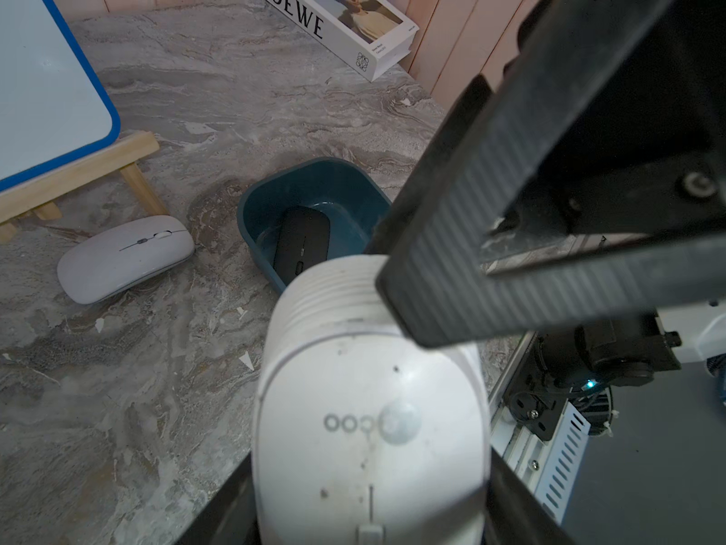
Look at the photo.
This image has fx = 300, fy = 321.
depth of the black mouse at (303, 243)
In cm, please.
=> 34.7 cm
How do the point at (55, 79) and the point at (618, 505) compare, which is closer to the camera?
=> The point at (55, 79)
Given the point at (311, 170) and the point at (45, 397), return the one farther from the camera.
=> The point at (311, 170)
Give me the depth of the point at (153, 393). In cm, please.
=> 26.9 cm
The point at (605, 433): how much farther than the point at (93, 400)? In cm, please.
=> 12.8 cm
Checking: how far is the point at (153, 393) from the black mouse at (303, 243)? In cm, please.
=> 19.0 cm
